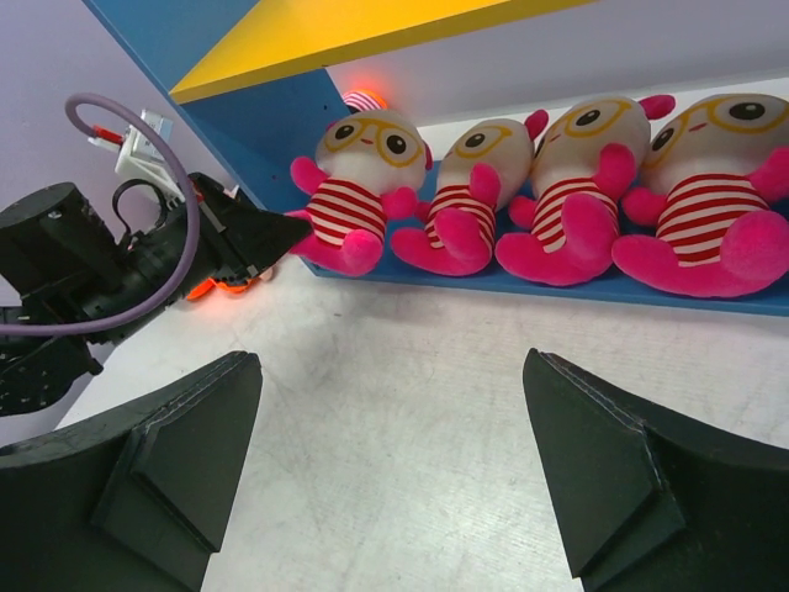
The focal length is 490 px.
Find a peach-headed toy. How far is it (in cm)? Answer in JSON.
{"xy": [365, 175], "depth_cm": 48.7}
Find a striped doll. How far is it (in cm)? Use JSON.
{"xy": [716, 165], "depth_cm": 36.4}
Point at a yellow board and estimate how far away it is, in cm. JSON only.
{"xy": [286, 37], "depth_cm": 38.8}
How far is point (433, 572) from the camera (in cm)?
35.8
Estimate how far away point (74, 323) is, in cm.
33.9
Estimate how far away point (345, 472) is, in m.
0.44
